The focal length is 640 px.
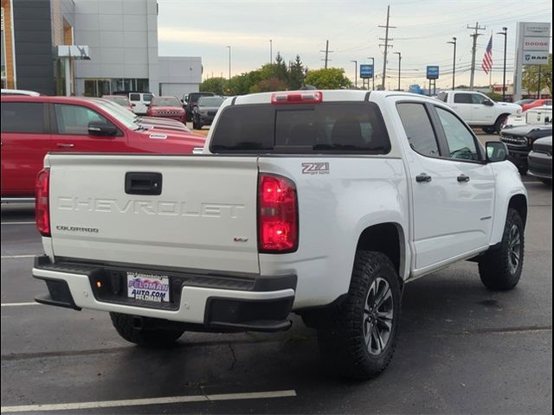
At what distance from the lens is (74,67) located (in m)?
44.6

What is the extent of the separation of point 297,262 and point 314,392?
1.06 meters

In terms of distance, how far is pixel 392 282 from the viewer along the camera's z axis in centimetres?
435

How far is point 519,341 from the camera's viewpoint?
4977 mm

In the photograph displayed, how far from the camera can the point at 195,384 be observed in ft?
13.7

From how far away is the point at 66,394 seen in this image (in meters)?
4.00

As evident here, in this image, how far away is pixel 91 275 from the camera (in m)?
3.76

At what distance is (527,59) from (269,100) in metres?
40.5

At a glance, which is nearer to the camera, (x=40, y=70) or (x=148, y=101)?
(x=40, y=70)

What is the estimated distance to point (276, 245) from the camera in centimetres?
338

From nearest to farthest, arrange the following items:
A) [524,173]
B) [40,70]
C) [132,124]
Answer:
[132,124] < [524,173] < [40,70]

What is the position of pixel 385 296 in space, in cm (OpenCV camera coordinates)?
(74, 61, 432)

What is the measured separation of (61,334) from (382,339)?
257 centimetres

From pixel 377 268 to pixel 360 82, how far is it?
37.7 meters

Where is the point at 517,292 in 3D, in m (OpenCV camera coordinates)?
(2.40, 0.85, 6.38)

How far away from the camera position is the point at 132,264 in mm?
3736

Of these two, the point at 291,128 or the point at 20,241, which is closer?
the point at 291,128

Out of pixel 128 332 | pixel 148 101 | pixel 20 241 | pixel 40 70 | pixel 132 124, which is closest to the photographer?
pixel 128 332

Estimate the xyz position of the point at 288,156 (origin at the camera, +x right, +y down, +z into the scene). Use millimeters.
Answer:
(63, -275, 3459)

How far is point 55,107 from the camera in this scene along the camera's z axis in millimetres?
10250

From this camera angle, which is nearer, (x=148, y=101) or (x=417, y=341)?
(x=417, y=341)

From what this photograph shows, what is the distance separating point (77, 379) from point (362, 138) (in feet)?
8.74

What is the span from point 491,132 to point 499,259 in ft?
84.5
